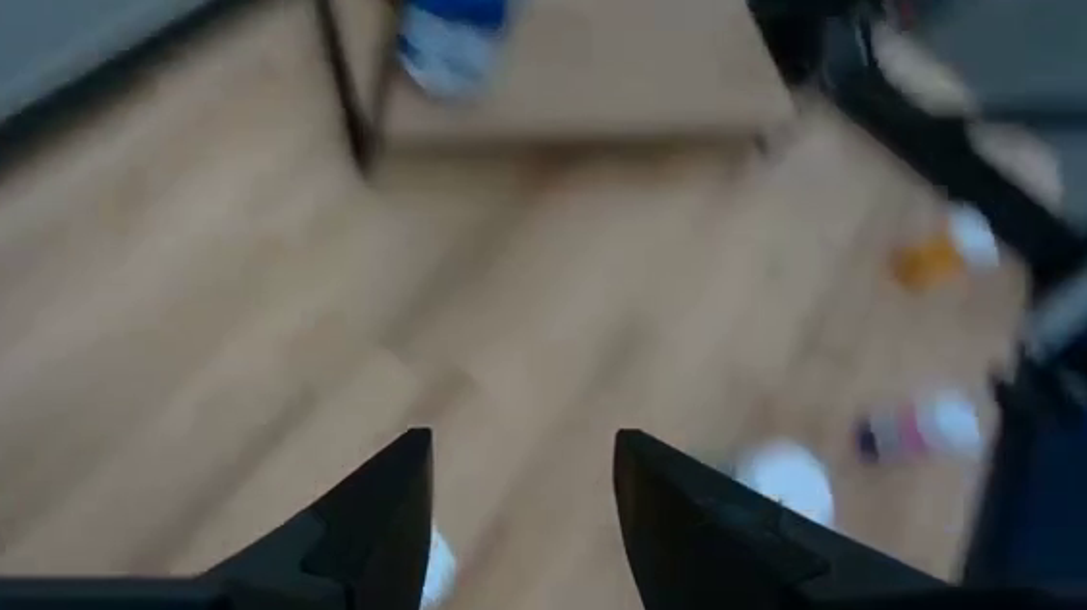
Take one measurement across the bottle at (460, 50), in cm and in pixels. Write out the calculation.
Real size ≈ 6.5 cm
Endpoints: (400, 50), (497, 50)
Apparent size = 497 − 400 = 97 px
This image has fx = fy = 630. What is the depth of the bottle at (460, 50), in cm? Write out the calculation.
Depth = focal length × real size ÷ apparent size = 630 × 6.5 ÷ 97 = 42.2 cm
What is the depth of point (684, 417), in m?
0.473
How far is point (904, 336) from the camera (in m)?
0.568
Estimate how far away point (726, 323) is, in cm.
51.5
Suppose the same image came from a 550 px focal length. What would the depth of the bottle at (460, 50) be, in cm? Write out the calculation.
Depth = focal length × real size ÷ apparent size = 550 × 6.5 ÷ 97 = 36.9 cm
